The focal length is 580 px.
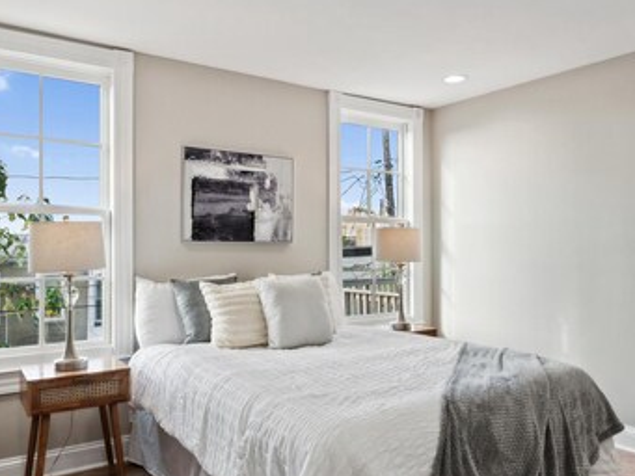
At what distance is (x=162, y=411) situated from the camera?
2.87m

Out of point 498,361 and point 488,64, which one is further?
point 488,64

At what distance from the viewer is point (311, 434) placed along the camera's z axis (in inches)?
76.7

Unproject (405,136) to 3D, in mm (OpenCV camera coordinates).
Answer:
(766, -898, 5108)

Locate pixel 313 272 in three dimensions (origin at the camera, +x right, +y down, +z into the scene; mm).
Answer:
(-30, 252, 4409)

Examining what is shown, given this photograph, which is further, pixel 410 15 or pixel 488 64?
pixel 488 64

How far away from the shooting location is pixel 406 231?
4.41 meters

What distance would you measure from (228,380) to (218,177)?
5.79 feet

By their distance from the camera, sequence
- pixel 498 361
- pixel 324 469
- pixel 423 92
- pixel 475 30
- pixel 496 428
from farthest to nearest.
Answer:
pixel 423 92 → pixel 475 30 → pixel 498 361 → pixel 496 428 → pixel 324 469

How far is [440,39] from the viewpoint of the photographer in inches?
134

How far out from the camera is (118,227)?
11.5 feet

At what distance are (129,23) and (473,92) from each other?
8.87 feet

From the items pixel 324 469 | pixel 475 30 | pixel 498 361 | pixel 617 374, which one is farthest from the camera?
pixel 617 374

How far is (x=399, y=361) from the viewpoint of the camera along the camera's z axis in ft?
9.42

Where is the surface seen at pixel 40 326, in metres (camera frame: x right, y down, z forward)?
(-1.59, 0.50, 3.34)

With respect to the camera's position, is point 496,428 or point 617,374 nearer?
point 496,428

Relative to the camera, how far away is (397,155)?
16.7 ft

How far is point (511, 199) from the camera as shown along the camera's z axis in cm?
445

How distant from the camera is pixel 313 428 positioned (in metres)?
1.97

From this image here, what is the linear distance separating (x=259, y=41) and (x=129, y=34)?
75cm

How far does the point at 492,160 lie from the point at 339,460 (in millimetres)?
3287

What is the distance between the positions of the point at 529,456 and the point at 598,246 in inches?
83.2

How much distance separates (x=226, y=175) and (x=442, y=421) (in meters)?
2.38
